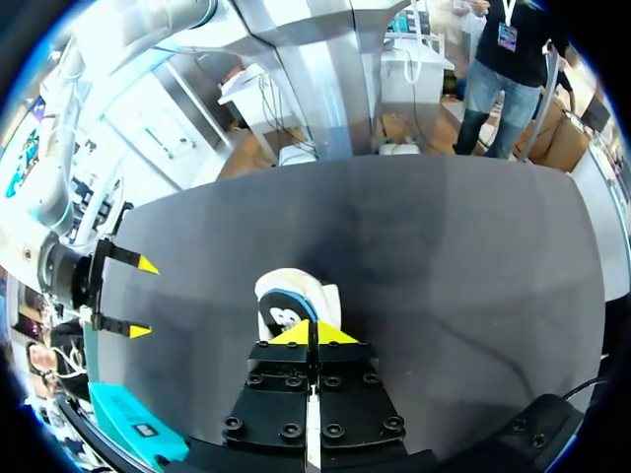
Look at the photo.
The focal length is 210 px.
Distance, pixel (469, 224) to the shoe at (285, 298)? About 31.1 cm.
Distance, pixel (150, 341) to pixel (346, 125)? About 84.2 cm.
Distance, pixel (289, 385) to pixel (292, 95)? About 75.5 cm.
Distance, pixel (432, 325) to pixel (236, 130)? About 231.2 cm.
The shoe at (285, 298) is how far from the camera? Depth: 20.1 cm.
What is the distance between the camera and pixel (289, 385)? Pixel (289, 385) sits about 6.3 cm away.
